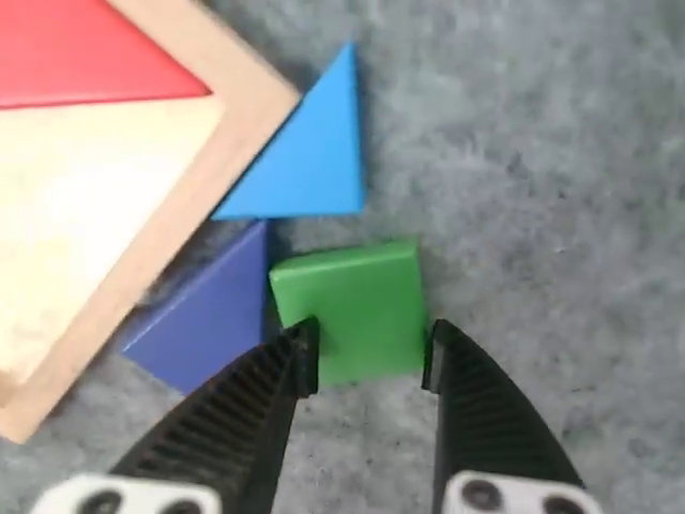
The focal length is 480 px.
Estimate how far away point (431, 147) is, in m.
0.107
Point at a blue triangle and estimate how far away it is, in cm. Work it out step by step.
Position in the image: (311, 161)
Edge pixels: (280, 129), (364, 194)
Size in the image = sqrt((364 - 280)**2 + (194 - 129)**2) = 106 px
Physical size ~ 2.2 cm
Depth = focal length * physical size / size in the image = 480 * 2.2 / 106 = 10.0 cm
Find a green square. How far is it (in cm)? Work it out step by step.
Position in the image: (353, 305)
Edge pixels: (282, 324), (423, 304)
Size in the image = sqrt((423 - 282)**2 + (324 - 304)**2) = 142 px
Physical size ~ 3.4 cm
Depth = focal length * physical size / size in the image = 480 * 3.4 / 142 = 11.5 cm
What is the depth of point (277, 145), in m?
0.100
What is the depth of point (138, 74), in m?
0.092
